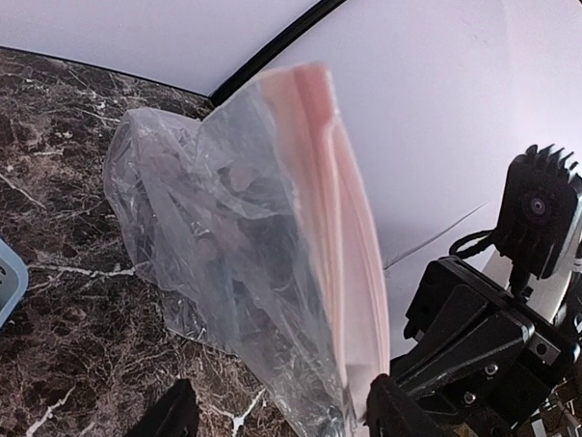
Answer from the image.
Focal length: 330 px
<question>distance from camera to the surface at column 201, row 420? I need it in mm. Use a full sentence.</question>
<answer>The surface at column 201, row 420 is at a depth of 74 mm.</answer>
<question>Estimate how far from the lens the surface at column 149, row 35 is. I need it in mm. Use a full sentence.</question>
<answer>The z-distance from the camera to the surface at column 149, row 35 is 518 mm.</answer>
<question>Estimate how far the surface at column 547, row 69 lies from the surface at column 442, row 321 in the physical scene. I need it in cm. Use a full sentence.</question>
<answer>The actual distance between the surface at column 442, row 321 and the surface at column 547, row 69 is close to 75.4 cm.</answer>
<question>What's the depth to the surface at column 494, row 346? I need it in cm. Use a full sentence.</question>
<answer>From the viewpoint of this photo, the surface at column 494, row 346 is 11.7 cm away.</answer>
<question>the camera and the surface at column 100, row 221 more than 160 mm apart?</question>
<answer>Yes.</answer>
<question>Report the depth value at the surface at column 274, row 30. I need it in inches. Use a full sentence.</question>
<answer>Relative to the camera, the surface at column 274, row 30 sits at a depth of 28.5 in.</answer>
